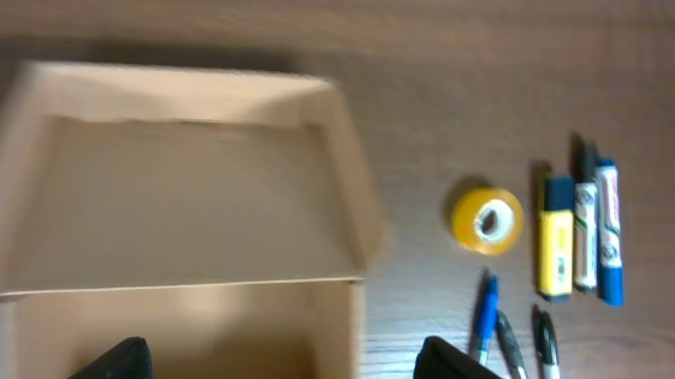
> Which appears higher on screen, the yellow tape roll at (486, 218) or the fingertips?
The yellow tape roll at (486, 218)
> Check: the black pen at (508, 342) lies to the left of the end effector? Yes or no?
No
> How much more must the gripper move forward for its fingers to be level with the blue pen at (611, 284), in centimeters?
About 23.0 centimeters
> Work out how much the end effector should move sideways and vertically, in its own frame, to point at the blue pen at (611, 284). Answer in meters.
Right: 0.303 meters, down: 0.145 meters
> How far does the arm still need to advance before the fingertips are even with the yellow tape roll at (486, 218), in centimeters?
About 23.3 centimeters
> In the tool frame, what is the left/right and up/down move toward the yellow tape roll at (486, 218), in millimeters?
Right: 170 millimeters, down: 77 millimeters
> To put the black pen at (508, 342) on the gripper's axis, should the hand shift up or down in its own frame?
Down
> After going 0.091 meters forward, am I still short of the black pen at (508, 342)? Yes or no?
Yes
